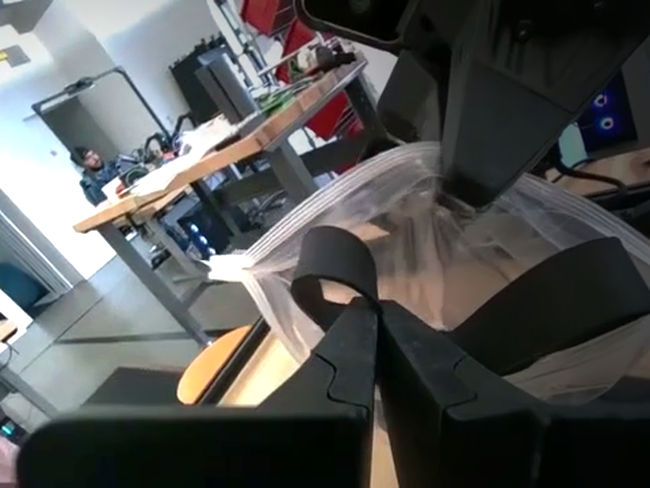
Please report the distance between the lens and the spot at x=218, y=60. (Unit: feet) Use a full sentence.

In this image, the depth of the spot at x=218, y=60 is roughly 4.6 ft.

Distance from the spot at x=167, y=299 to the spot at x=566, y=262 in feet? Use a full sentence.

From the spot at x=566, y=262 to the spot at x=167, y=299 it is 7.6 ft.

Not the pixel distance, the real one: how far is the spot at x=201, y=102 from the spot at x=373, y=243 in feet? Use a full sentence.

The distance from the spot at x=201, y=102 to the spot at x=373, y=243 is 18.0 ft.

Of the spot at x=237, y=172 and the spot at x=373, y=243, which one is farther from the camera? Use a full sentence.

Comparing the spot at x=373, y=243 with the spot at x=237, y=172, the object at greater depth is the spot at x=237, y=172.

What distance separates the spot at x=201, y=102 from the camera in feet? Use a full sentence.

From the look of it, the spot at x=201, y=102 is 16.9 ft from the camera.

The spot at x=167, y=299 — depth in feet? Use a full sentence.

The spot at x=167, y=299 appears at a camera distance of 7.4 ft.

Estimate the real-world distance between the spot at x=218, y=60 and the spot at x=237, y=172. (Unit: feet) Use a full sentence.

The spot at x=218, y=60 and the spot at x=237, y=172 are 3.7 ft apart.

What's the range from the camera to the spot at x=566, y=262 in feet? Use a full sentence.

Along the camera's viewing axis, the spot at x=566, y=262 is 0.3 ft out.

